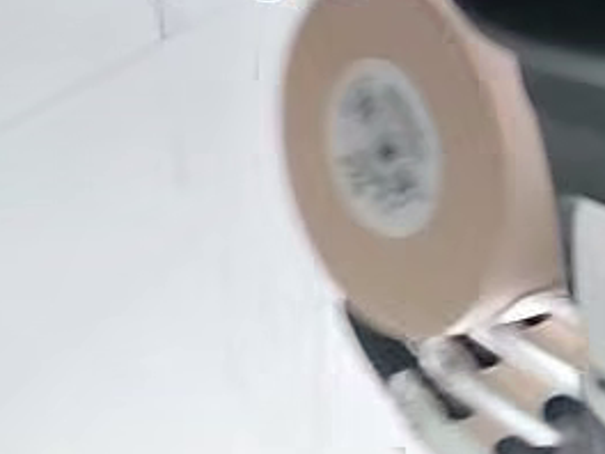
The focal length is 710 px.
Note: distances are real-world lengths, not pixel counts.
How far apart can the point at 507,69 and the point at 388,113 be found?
35 mm

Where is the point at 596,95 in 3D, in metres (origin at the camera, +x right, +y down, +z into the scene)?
(0.036, -0.017, 0.090)

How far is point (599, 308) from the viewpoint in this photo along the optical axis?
0.126 metres

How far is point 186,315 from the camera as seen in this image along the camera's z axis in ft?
2.462

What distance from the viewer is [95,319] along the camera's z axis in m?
0.711

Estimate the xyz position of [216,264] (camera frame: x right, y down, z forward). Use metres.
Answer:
(-0.096, 0.041, 0.788)

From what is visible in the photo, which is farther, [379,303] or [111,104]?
[111,104]

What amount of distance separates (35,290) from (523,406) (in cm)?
59.5

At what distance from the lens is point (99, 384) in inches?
27.15

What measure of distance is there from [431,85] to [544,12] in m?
0.072

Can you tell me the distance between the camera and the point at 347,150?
18.9 cm

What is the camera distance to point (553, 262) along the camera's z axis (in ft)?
0.540

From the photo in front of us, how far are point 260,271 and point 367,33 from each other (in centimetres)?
64.6

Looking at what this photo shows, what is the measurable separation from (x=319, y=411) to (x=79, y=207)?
1.082ft

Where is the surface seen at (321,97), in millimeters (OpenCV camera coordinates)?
(5, -35, 192)

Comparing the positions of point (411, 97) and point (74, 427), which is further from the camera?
point (74, 427)

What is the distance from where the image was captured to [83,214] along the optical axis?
29.48 inches

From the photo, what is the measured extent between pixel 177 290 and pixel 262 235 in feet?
0.405

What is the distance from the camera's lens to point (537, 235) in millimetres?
159

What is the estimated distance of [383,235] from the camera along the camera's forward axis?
0.191 metres
